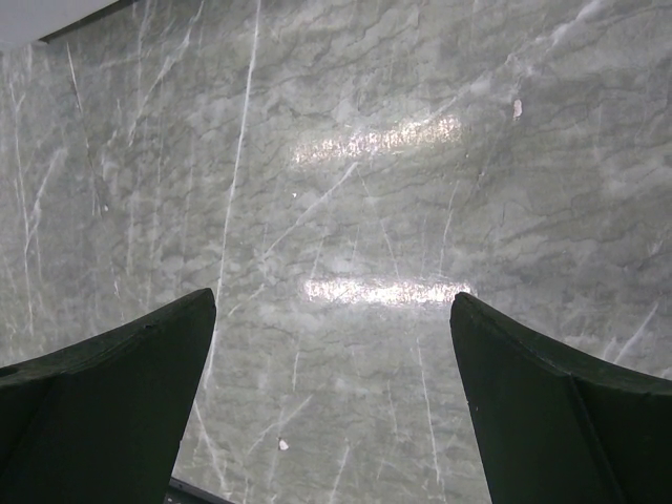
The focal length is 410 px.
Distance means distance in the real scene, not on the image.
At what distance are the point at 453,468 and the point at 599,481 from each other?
0.621 feet

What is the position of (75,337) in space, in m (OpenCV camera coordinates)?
(-0.282, 0.092, 0.428)

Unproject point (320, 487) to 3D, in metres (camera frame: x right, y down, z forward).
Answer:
(-0.016, 0.167, 0.288)

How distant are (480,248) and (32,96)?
1.374ft

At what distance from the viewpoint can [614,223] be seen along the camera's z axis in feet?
0.56

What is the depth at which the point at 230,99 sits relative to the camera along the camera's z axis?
0.26 metres

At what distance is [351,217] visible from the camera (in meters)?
0.23

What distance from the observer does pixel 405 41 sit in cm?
19.8

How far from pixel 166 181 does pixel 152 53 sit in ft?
0.29

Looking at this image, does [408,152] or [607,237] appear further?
[408,152]

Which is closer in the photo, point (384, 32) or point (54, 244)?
point (384, 32)

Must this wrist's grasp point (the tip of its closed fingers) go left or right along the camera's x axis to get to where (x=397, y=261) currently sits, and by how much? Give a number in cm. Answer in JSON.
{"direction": "right", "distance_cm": 3.4}

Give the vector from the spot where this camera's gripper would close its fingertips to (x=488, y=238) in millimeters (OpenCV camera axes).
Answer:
(75, -24, 48)

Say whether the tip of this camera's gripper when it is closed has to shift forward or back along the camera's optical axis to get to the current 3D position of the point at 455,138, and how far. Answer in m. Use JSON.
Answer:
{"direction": "forward", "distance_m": 0.046}

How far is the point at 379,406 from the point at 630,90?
0.662 ft

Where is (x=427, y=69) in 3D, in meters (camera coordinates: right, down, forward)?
(0.040, -0.086, 0.196)

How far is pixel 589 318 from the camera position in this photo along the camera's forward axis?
0.18 metres

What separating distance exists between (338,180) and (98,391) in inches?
6.73

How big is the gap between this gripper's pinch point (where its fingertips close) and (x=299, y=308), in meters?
0.12

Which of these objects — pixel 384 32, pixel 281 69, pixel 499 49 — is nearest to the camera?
pixel 499 49

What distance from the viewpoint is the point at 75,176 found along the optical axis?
36.7 cm

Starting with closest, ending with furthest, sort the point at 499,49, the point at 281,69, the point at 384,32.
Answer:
the point at 499,49 → the point at 384,32 → the point at 281,69

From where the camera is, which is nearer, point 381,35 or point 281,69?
point 381,35

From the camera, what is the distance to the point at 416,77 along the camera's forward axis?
0.20m

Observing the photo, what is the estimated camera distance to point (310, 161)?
0.783 feet

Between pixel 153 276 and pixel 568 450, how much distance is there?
33.0cm

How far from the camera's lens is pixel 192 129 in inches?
11.07
